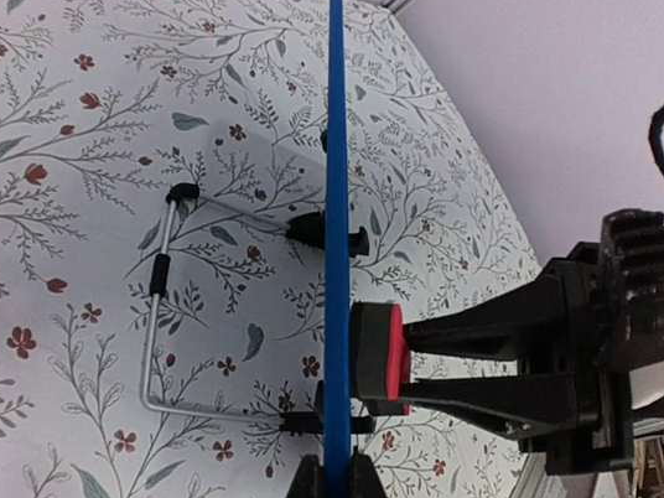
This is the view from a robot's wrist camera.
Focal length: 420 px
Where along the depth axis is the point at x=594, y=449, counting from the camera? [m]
0.13
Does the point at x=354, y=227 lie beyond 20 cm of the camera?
yes
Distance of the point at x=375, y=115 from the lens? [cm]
50
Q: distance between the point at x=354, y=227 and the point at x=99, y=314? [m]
0.24
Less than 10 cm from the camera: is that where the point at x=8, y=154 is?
no
